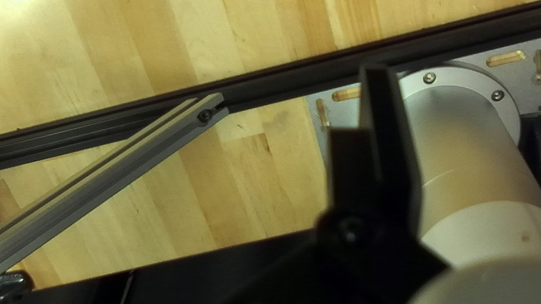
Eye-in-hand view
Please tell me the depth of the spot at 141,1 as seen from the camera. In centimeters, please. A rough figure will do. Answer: About 48 cm
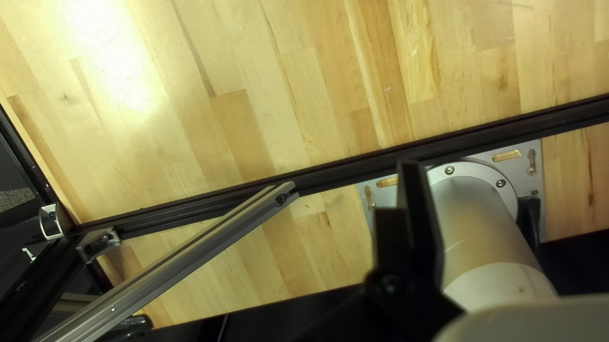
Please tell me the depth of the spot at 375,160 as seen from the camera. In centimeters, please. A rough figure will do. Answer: About 51 cm
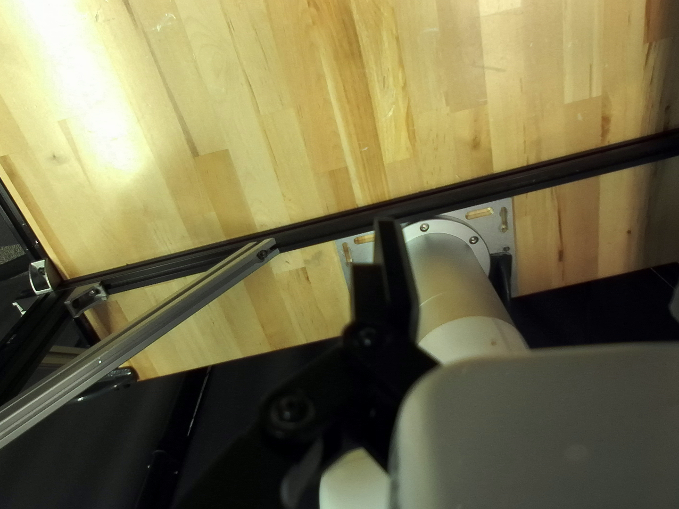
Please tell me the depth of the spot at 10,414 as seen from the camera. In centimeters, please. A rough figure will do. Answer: About 35 cm
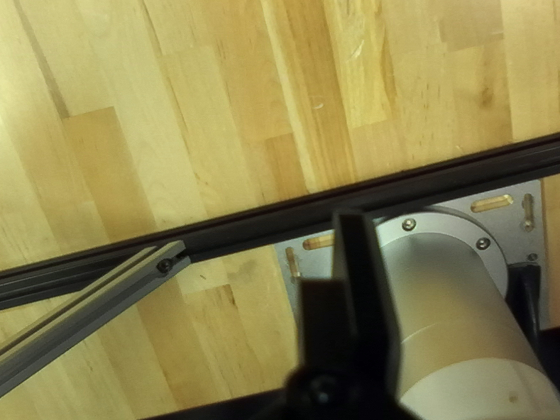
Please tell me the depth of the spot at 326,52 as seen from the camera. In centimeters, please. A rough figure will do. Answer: About 47 cm
